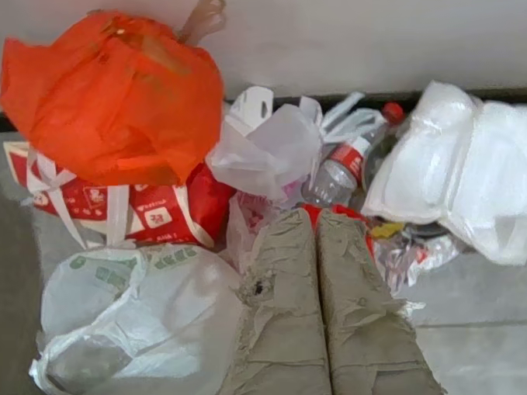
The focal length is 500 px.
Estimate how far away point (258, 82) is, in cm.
76.2
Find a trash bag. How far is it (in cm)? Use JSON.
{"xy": [109, 99], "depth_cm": 52.1}
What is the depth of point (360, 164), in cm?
75.4
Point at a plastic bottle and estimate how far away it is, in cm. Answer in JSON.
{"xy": [338, 178], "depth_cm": 74.8}
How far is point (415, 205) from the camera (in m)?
0.665
